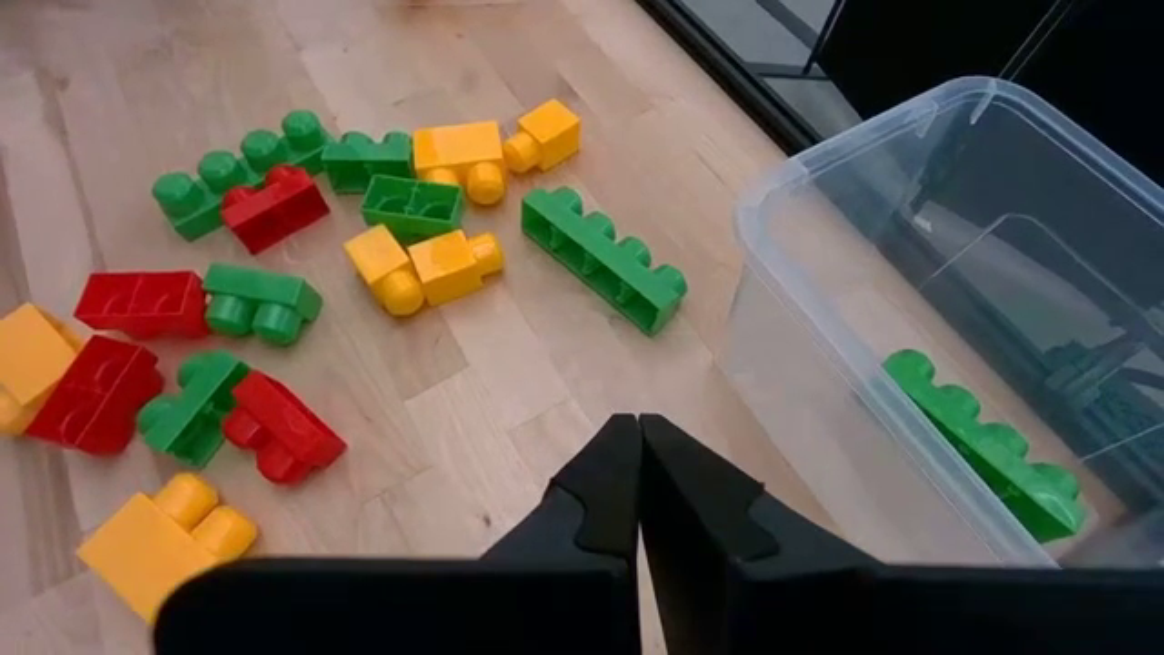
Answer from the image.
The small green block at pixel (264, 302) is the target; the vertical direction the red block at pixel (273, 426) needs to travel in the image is up.
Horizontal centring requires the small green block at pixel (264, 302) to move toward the right.
